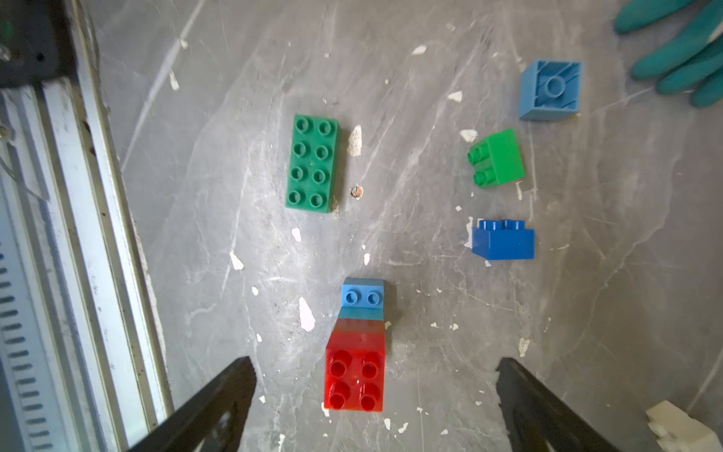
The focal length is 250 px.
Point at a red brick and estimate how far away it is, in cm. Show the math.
Location: (354, 379)
Edge pixels: (325, 369), (383, 372)
Span in the image = √((383 - 325)² + (372 - 369)²) = 58 px
Real span ≈ 3.0 cm
Distance = focal length · real span / span in the image = 250 · 3.0 / 58 = 12.9 cm
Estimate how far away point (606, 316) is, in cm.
20.7
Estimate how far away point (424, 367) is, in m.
0.21
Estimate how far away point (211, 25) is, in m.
0.20
